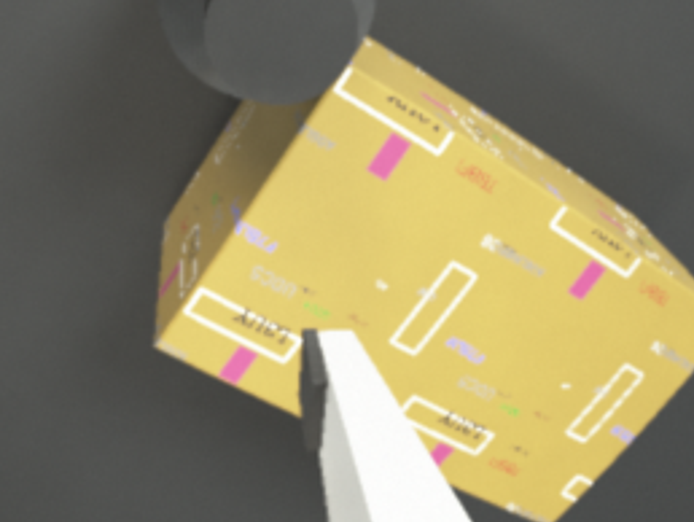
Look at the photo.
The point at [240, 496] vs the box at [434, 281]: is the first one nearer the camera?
No
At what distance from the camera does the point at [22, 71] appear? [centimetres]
Somewhere near 28.0 centimetres.
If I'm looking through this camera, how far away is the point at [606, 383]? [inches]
I'd say 10.7 inches.
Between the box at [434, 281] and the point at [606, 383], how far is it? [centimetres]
roughly 7.3 centimetres
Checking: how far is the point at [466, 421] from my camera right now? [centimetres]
The point at [466, 421] sits about 27.0 centimetres away.
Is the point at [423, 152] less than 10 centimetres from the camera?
No
